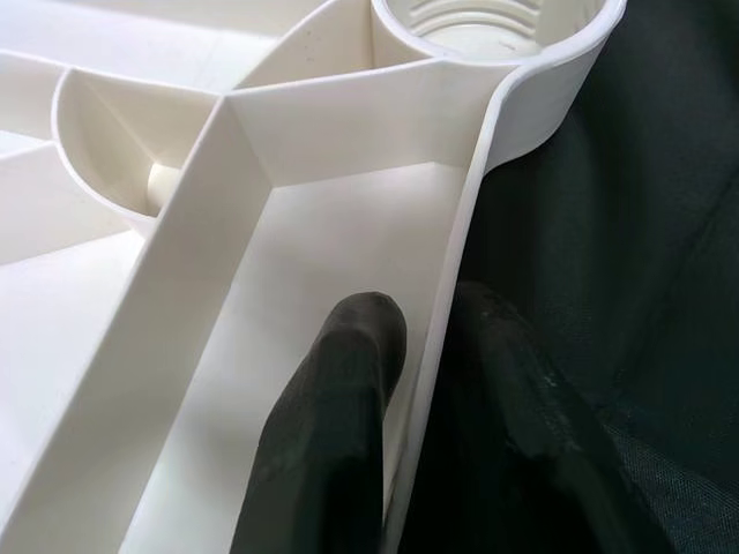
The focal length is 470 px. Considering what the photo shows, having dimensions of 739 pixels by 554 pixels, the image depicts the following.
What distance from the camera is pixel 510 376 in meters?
0.06

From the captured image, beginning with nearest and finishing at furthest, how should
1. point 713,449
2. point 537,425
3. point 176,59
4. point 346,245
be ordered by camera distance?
point 537,425
point 713,449
point 346,245
point 176,59

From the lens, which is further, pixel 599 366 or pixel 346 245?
pixel 346 245

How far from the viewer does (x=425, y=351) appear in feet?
0.24

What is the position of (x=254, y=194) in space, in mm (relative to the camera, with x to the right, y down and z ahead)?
(-33, -22, 130)

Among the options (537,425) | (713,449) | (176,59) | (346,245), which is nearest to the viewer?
(537,425)

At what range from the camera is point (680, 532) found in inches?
3.17

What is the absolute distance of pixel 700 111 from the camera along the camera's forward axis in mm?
119

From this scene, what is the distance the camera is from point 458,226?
3.23 inches

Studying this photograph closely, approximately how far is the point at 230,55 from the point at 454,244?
0.13 meters

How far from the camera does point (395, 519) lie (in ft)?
0.22

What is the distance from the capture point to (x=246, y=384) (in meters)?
0.11

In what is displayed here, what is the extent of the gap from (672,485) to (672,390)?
1.8cm

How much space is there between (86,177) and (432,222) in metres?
0.09

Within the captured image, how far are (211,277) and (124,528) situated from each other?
0.06 m

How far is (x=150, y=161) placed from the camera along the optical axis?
13.8 cm

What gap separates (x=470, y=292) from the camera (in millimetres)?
83

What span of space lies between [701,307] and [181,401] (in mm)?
119

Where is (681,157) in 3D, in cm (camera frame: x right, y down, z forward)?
(7.5, -2.9, 11.4)

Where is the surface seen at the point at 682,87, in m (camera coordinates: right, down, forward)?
(0.082, -0.050, 0.123)

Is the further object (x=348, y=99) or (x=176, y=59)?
(x=176, y=59)

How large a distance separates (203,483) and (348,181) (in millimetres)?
85

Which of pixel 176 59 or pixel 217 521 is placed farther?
pixel 176 59
